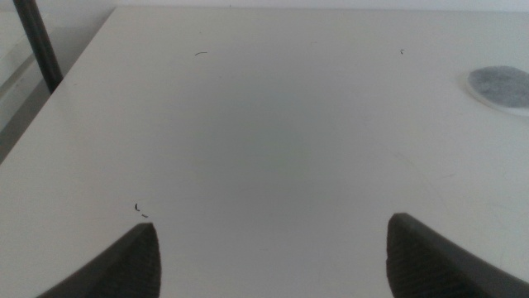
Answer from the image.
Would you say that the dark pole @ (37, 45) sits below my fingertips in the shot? no
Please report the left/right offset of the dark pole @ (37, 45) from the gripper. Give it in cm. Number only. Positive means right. -23.4
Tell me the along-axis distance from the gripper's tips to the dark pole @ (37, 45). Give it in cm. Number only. 29.4
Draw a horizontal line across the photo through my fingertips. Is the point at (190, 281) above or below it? below
